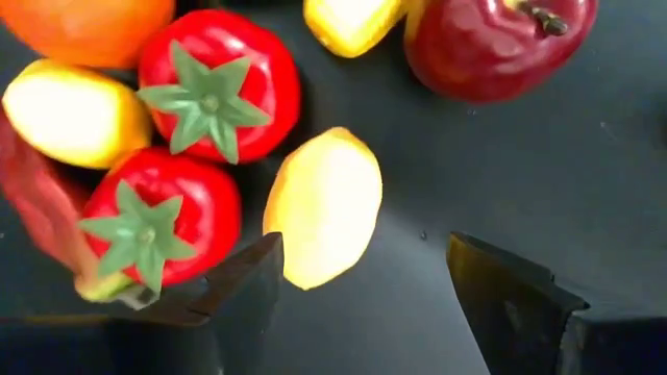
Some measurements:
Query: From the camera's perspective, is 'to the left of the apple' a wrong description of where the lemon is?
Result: No.
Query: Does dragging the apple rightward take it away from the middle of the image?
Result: Yes.
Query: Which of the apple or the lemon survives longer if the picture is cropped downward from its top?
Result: The lemon.
